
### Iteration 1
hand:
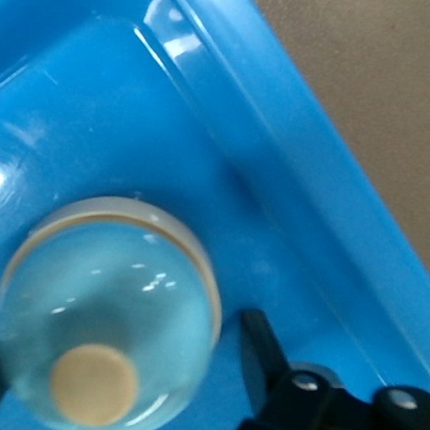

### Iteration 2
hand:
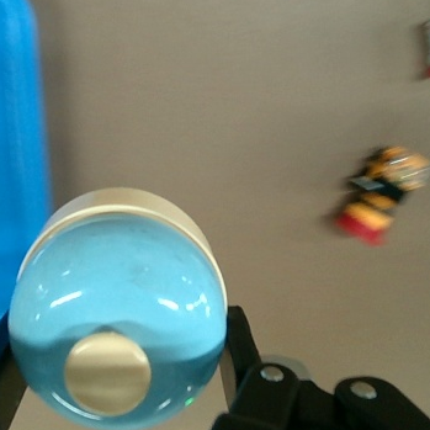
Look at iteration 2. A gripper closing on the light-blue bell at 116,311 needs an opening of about 5.8 centimetres.
